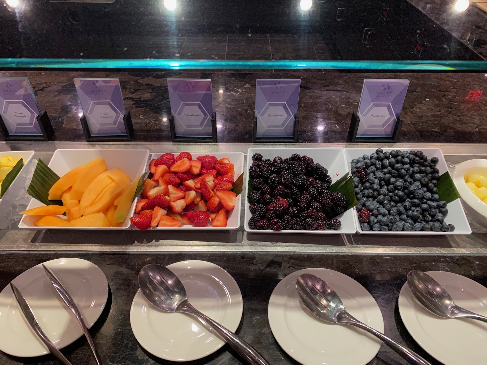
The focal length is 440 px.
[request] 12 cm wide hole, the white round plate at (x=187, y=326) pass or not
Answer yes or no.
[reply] no
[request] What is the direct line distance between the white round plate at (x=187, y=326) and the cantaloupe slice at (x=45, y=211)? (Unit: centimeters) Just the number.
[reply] 33.2
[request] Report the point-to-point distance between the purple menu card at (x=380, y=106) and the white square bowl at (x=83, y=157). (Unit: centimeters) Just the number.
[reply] 63.2
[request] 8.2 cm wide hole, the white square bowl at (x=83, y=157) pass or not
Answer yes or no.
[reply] no
